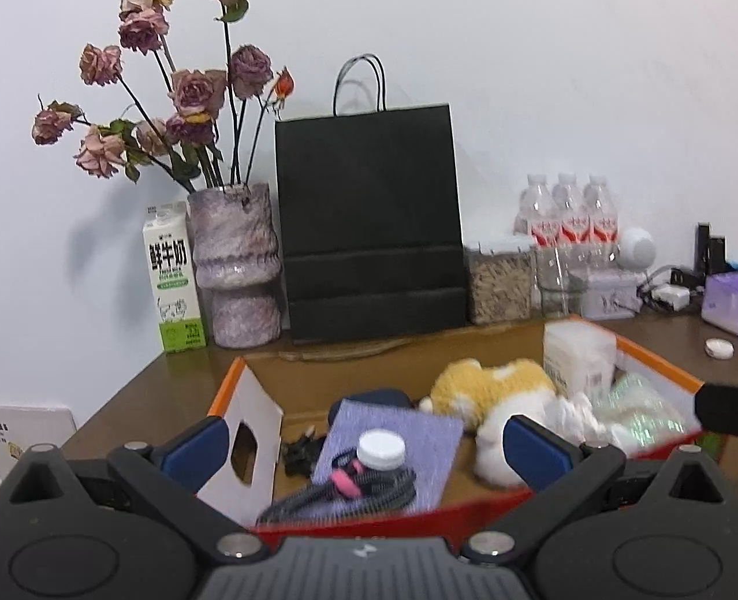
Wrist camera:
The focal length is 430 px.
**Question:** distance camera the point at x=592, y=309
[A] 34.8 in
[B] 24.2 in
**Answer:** [B] 24.2 in

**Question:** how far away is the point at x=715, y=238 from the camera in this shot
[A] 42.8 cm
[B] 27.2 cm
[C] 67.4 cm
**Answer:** [C] 67.4 cm

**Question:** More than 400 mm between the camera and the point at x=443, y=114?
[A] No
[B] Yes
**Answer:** [B] Yes

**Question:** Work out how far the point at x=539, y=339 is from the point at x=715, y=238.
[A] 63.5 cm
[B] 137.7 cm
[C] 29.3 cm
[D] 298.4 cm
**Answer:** [A] 63.5 cm

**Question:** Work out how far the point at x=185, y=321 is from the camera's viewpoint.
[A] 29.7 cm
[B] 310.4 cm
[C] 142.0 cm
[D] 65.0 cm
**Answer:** [D] 65.0 cm

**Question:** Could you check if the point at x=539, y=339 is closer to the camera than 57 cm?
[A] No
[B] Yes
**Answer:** [B] Yes

